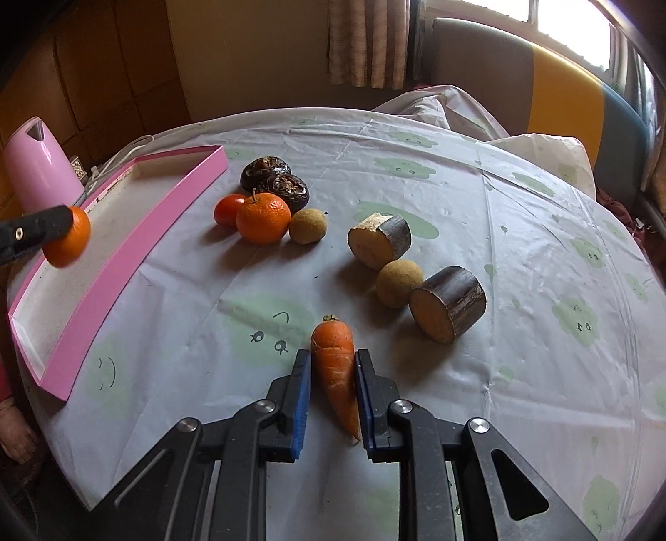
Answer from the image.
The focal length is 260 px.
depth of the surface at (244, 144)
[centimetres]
30.1
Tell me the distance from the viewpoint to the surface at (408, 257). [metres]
0.170
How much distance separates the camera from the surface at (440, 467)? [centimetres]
5.0
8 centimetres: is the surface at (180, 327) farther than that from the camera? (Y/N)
Y.
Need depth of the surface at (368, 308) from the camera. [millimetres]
146
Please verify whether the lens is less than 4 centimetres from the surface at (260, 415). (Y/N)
N.
